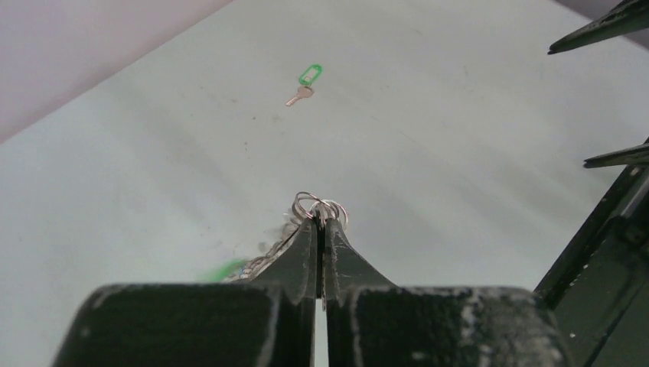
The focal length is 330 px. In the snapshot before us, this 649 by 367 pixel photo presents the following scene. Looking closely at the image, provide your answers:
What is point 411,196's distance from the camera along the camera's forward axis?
0.467 meters

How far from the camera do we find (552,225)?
1.465 ft

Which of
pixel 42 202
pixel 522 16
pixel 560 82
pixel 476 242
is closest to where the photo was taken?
pixel 476 242

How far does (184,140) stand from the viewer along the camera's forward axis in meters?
0.509

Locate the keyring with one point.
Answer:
[325, 206]

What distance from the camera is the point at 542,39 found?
58.5cm

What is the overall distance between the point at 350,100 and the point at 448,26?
24.8 centimetres

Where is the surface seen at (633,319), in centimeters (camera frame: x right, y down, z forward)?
(36.7, 16.2, 39.2)

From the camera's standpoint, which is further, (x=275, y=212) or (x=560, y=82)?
(x=560, y=82)

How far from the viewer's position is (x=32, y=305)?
412mm

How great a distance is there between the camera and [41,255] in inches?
17.23

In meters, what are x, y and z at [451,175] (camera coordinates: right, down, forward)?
(0.182, -0.012, 0.479)

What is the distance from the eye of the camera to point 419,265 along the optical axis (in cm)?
42.7

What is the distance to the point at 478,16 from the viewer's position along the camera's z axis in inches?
23.97

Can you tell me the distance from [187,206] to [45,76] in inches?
12.04

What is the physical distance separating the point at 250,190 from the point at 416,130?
0.268m

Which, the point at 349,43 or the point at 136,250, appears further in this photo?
the point at 349,43

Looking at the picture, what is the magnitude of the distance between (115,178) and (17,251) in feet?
0.495
